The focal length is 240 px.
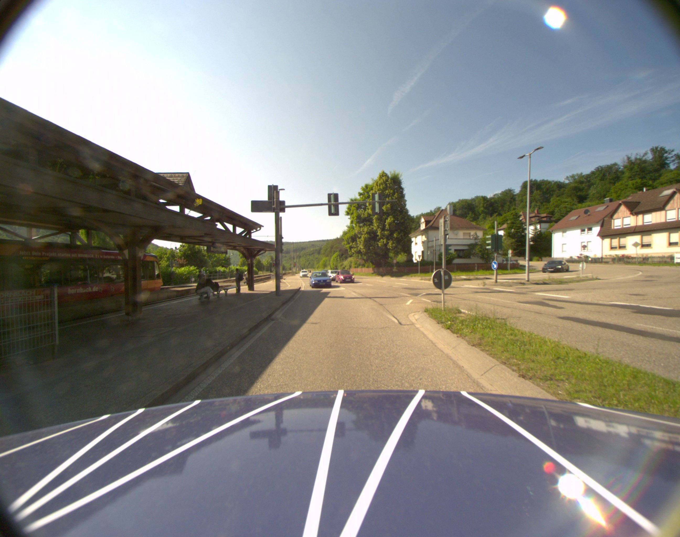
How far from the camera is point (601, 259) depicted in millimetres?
39784

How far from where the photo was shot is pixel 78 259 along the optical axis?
44.1 feet

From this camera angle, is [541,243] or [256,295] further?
[541,243]

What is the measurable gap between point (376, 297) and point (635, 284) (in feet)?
49.8

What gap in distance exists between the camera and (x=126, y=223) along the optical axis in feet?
20.6

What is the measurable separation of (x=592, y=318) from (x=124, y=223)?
1291 cm

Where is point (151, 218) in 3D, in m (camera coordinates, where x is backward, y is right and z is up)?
(-6.35, -5.05, 1.39)

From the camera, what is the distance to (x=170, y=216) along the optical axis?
23.1 ft

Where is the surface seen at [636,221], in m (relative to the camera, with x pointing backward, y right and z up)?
(-35.17, 43.53, 7.34)

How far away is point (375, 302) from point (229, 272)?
46.8 m

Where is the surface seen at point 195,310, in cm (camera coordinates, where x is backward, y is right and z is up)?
(-1028, -627, -170)

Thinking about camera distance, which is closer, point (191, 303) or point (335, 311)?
point (335, 311)

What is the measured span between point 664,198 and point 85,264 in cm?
6178

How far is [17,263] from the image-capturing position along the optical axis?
10883 mm

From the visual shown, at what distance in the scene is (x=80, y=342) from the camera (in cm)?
613

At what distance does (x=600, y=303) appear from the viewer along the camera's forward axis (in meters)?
8.76

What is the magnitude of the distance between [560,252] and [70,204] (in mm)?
64170

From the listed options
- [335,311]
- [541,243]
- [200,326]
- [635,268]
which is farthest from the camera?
[541,243]

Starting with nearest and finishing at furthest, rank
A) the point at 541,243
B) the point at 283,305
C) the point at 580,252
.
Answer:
the point at 283,305 → the point at 580,252 → the point at 541,243

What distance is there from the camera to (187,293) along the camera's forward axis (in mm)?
19916

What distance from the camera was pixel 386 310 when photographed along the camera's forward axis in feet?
29.3

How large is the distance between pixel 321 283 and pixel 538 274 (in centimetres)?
2299

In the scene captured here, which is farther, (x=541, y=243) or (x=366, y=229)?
(x=541, y=243)
